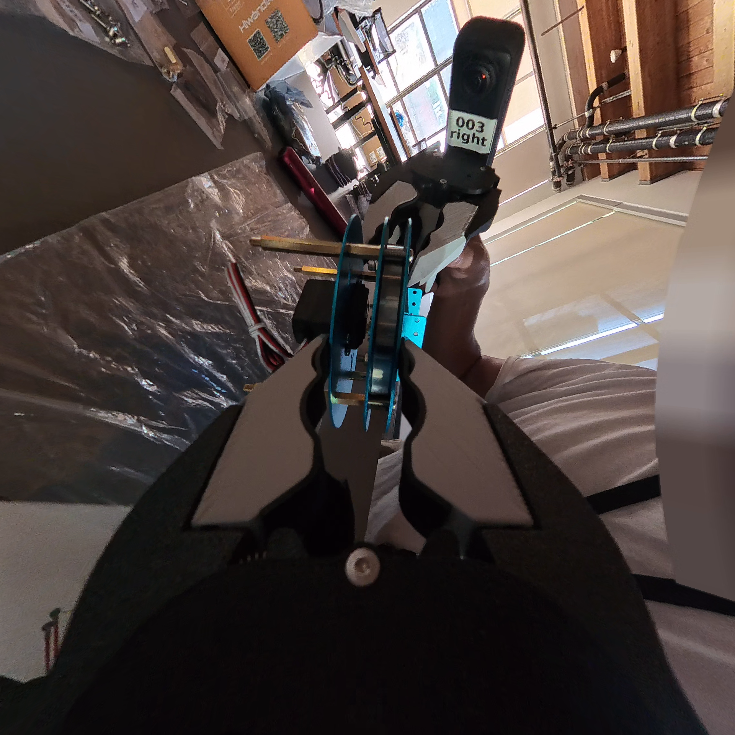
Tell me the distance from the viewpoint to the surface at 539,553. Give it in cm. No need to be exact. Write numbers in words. Six centimetres
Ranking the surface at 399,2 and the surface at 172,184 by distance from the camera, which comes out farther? The surface at 399,2
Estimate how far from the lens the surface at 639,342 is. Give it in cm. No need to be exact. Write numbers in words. One hundred ninety-nine centimetres
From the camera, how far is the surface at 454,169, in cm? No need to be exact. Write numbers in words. Twenty-six centimetres
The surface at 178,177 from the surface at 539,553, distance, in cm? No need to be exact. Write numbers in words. Twenty-six centimetres
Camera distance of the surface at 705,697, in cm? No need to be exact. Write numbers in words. Sixteen centimetres
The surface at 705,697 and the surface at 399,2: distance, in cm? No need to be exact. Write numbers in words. Seven hundred one centimetres
